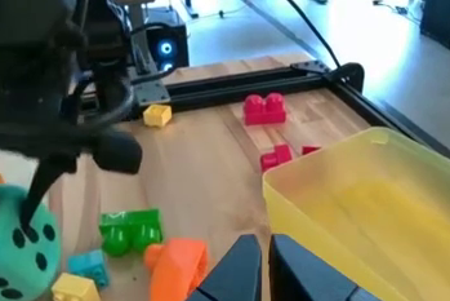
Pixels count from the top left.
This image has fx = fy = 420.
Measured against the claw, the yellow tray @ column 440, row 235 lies right.
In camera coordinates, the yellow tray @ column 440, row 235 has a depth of 44.6 cm.
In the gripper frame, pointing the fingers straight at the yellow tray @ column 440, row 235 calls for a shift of 21.1 cm right and 15.0 cm down.
